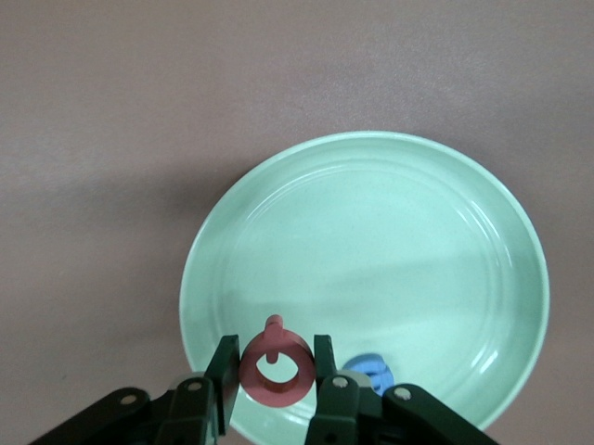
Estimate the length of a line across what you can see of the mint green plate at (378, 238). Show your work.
Actual size ≈ 18.6 cm
Edges: (199, 231), (548, 302)
Apparent size = √((548 - 199)² + (302 - 231)²) = 356 px
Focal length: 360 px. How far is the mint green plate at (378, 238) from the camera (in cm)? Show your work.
Depth = focal length × actual size / apparent size = 360 × 18.6 / 356 = 18.8 cm
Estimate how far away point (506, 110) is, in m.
0.19
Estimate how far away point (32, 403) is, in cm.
23.6
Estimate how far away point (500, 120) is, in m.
0.20
